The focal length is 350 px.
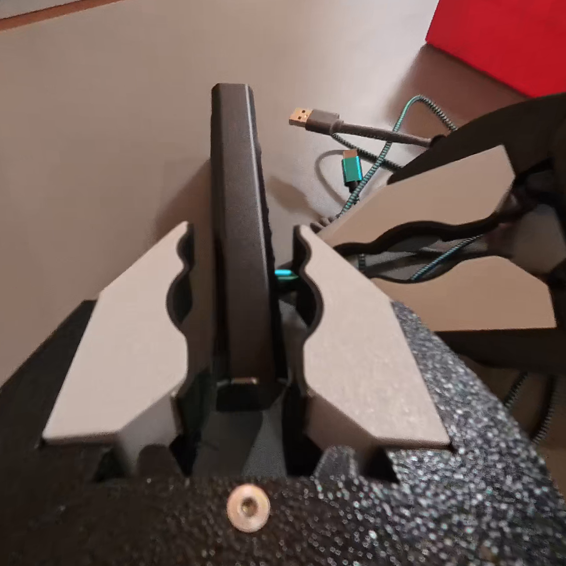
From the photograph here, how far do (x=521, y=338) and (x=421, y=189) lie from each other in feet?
0.201

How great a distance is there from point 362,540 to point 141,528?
0.029 meters

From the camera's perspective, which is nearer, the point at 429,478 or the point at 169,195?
the point at 429,478

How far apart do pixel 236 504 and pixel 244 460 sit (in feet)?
0.341

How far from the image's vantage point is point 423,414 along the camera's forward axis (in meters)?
0.071

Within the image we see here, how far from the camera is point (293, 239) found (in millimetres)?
127

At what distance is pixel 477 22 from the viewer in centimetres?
30.8

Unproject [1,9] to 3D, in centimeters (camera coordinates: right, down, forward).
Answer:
(-25.7, -25.0, 28.1)

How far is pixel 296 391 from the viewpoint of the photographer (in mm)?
166

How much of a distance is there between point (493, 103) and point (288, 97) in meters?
0.176

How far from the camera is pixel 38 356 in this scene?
0.072 m

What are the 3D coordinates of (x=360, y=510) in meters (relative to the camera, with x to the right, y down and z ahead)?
(0.010, 0.032, 0.053)

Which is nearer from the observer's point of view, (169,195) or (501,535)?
(501,535)

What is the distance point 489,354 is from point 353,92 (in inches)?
9.68

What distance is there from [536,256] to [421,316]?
0.123 meters

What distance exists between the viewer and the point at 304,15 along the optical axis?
0.349 m

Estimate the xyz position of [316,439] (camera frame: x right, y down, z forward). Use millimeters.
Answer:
(6, 33, 78)

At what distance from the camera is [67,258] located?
0.580ft

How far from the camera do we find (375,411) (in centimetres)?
7.1

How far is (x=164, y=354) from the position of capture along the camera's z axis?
0.076 metres

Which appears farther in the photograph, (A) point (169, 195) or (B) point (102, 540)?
(A) point (169, 195)
